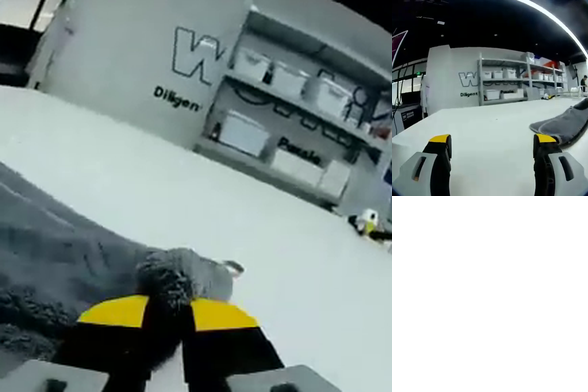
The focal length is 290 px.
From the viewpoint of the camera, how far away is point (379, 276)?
20.27 inches

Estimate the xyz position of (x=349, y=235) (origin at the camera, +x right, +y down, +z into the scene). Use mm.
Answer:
(475, 132, 790)

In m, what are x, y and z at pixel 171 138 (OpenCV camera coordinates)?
(-0.238, -0.554, 2.719)

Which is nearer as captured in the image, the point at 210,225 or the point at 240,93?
the point at 210,225

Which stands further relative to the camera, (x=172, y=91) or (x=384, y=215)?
(x=172, y=91)

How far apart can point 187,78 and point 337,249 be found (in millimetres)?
2360

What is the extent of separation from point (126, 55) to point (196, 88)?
2.535 feet

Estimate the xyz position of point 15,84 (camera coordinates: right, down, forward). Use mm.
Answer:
(-1717, -1048, 2190)

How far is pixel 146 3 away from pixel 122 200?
274.0cm

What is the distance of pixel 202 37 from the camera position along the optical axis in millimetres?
2447

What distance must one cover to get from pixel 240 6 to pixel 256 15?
0.632 m

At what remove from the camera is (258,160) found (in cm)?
226.0

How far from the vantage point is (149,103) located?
8.660 ft

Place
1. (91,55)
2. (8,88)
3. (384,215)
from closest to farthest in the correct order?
(8,88) → (384,215) → (91,55)

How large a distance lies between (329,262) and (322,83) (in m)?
1.853

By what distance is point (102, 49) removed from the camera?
245.1 centimetres

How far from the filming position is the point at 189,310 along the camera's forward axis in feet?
0.333

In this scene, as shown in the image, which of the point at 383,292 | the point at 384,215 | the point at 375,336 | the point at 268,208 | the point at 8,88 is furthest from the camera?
the point at 384,215

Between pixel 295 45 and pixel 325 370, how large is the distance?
105.76 inches

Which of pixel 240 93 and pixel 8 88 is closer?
pixel 8 88

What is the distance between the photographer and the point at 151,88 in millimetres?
2600

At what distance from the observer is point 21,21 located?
2.931m

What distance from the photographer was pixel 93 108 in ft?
8.665
